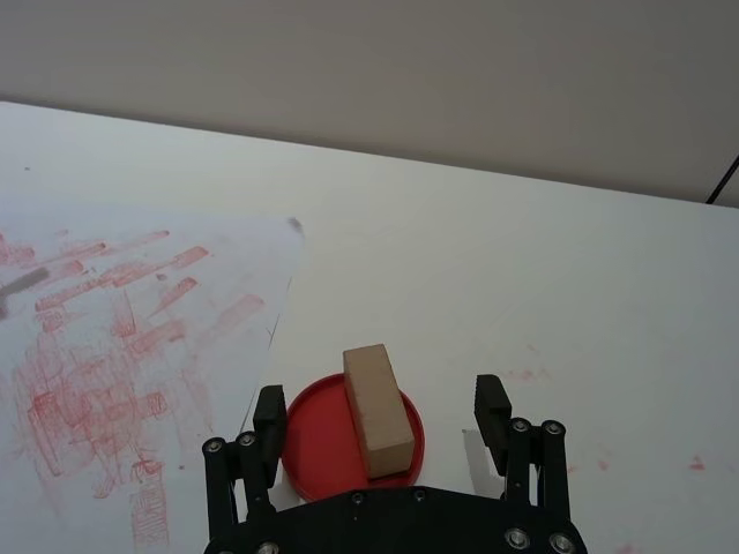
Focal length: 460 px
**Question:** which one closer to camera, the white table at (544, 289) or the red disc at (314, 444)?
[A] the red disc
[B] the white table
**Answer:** A

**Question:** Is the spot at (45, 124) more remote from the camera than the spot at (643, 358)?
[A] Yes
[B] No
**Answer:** A

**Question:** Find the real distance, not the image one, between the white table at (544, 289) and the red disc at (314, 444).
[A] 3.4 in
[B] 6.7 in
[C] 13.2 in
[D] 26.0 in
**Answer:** B

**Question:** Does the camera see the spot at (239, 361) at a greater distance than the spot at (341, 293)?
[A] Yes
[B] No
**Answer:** B

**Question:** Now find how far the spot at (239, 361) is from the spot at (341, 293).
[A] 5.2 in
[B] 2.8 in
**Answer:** B

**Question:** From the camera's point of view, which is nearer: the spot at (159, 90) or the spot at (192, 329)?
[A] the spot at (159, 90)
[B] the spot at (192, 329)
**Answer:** B

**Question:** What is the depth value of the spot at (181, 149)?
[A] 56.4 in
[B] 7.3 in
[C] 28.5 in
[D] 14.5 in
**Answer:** D

